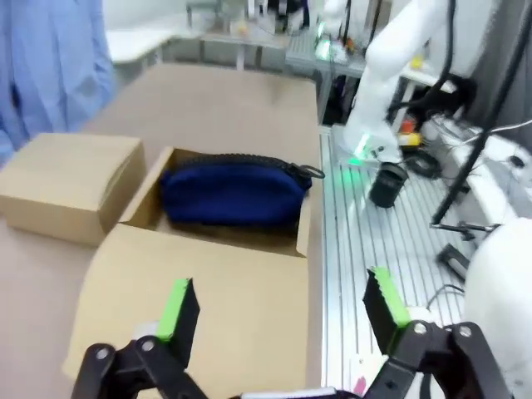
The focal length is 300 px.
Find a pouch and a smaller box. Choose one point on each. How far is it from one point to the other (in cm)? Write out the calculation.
Pouch: pixel (233, 191), depth ≈ 42.5 cm
Smaller box: pixel (71, 188), depth ≈ 37.4 cm
Difference in the image plane ≈ 23.8 cm
Depth difference = 42.5 - 37.4 = 5.1 cm
Distance = sqrt(difference in the image plane^2 + depth difference^2) = sqrt(23.8^2 + 5.1^2) = 24.3 cm
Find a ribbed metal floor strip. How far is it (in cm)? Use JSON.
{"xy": [365, 242], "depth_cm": 68.3}
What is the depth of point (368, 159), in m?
0.902
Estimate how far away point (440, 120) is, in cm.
104.6
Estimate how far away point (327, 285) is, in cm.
59.5
